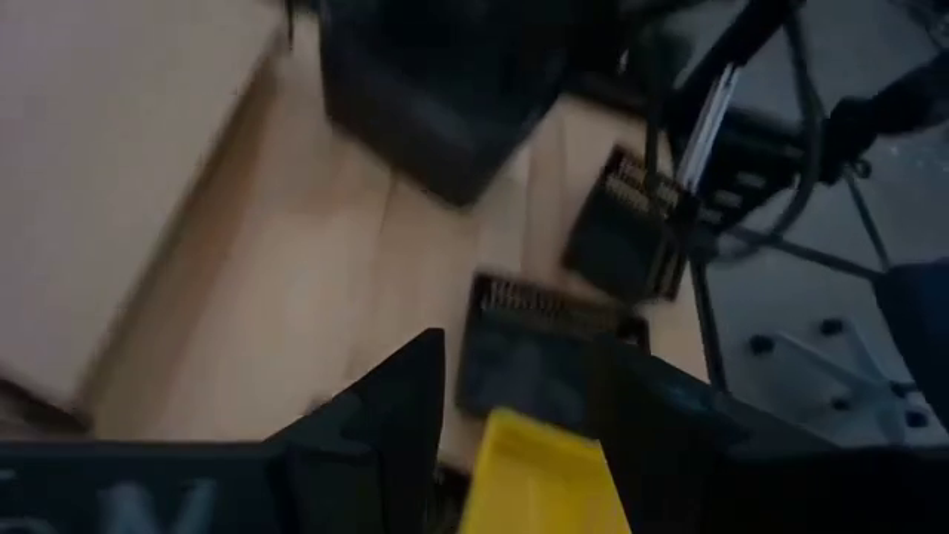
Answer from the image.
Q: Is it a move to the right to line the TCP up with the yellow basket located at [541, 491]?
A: yes
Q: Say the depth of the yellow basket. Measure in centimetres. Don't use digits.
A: thirty-six centimetres
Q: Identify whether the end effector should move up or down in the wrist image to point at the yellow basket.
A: down
